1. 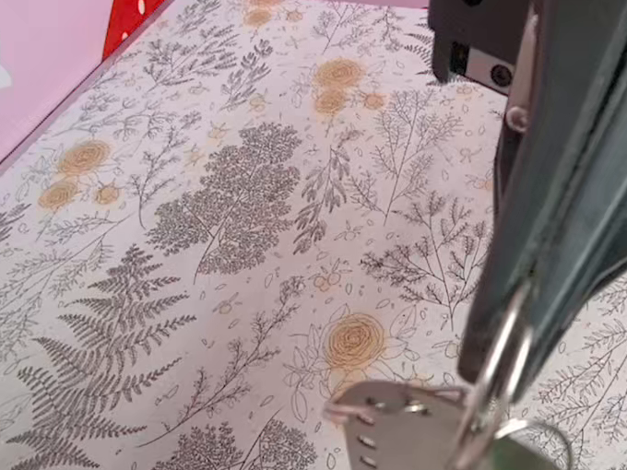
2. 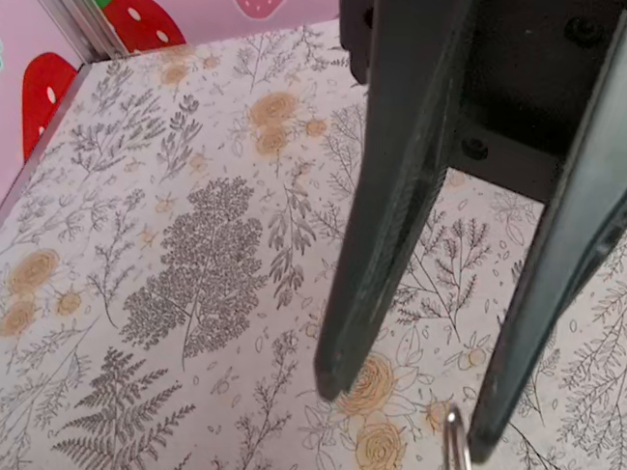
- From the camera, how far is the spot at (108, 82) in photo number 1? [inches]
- around 26.3 inches
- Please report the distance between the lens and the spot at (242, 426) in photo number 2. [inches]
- around 17.1 inches
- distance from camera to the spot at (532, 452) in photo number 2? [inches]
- around 13.8 inches
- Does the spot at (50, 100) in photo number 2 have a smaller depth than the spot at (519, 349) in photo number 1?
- no
